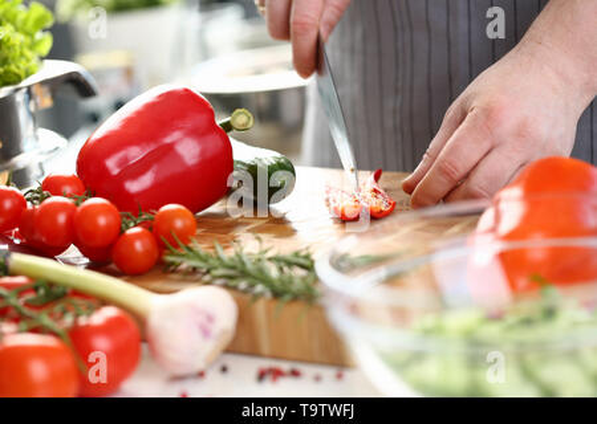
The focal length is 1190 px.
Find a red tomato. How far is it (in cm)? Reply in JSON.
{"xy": [106, 349], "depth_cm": 57.1}
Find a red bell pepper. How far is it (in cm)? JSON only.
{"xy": [158, 153], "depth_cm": 76.7}
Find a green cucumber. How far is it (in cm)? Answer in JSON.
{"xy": [262, 174], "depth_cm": 79.3}
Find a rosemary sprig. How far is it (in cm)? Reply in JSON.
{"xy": [250, 270], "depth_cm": 62.6}
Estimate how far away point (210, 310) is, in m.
0.585
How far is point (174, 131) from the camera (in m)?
0.772
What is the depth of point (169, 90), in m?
0.790
